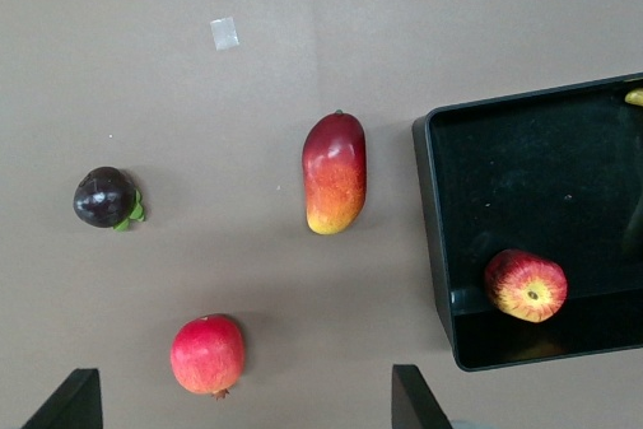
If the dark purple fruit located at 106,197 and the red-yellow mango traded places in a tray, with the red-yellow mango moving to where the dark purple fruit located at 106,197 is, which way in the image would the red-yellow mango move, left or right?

Left.

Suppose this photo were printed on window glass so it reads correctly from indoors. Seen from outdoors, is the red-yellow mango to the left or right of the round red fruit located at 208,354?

Left.

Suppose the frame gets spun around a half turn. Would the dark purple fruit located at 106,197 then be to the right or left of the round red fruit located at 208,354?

Right.

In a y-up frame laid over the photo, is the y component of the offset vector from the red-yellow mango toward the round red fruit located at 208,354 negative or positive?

Negative.

